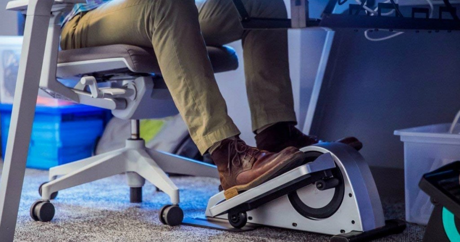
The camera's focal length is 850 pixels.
Q1. Looking at this picture, how long is the chair seat cushion? Answer in a sentence.
A1. It comes to about 1.8 feet.

Q2. What's the z-distance of the chair seat cushion from the camera? Answer in a sentence.
A2. It's roughly 8.2 feet from the lens.

Q3. which is deeper the under-desk elliptical machine located at <310, 200> or the chair base
Answer in a sentence.
A3. The chair base is the farther one.

